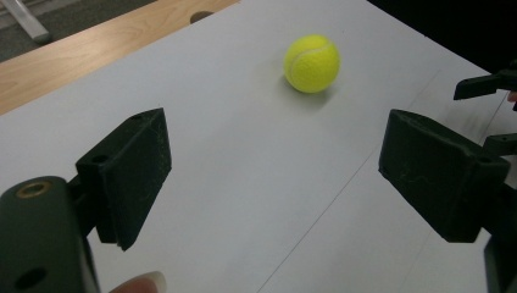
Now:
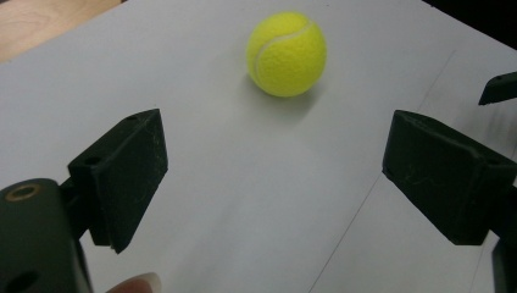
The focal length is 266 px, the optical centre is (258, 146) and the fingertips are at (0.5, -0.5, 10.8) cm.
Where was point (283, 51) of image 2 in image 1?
[311, 59]
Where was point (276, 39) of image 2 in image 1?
[306, 52]
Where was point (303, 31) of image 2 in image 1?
[324, 47]
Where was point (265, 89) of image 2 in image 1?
[295, 86]
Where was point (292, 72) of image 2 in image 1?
[315, 74]
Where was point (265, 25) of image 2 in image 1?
[299, 42]
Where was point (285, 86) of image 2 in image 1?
[310, 84]
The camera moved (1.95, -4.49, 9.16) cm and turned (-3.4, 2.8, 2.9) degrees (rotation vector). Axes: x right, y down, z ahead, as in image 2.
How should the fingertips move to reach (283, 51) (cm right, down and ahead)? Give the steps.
Same point in image 1: (311, 59)
Lens distortion: small, but the point shifts too little to triangulate reliably
Depth ≈ 19.3 cm
Right of the camera = (x - centre x) × depth / focal length = (283 - 258) × 19.3 / 266 = 1.8 cm
Down from the camera = (y - centre y) × depth / focal length = (51 - 146) × 19.3 / 266 = -6.9 cm
From the fingertips = (right, down, depth) - fingertips = (1.8, -6.9, 19.3) - (0.5, -0.5, 10.8) = (1.3, -6.4, 8.5) cm
Between the fingers? no
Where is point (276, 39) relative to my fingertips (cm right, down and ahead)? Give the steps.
Same point in image 1: (306, 52)
Lens distortion: small
Corrected for the turn = (306, 52) rotated by (3.4, -2.8, -2.9) degrees = (288, 33)
Disparity in x = 288 - 276 = 12 px
Pixels from centre = 288 - 258 = 30 px
Depth = (focal length × move right - pixels from centre × move ahead) / disparity = (266 × 1.95 - 30 × 9.16) / 12 = (518.7 - 274.8) / 12 = 243.9 / 12 = 20.3 cm
Right of the camera = (x - centre x) × depth / focal length = (276 - 258) × 20.3 / 266 = 1.4 cm
Down from the camera = (y - centre y) × depth / focal length = (39 - 146) × 20.3 / 266 = -8.2 cm
From the fingertips = (right, down, depth) - fingertips = (1.4, -8.2, 20.3) - (0.5, -0.5, 10.8) = (0.9, -7.7, 9.5) cm
Between the fingers? no
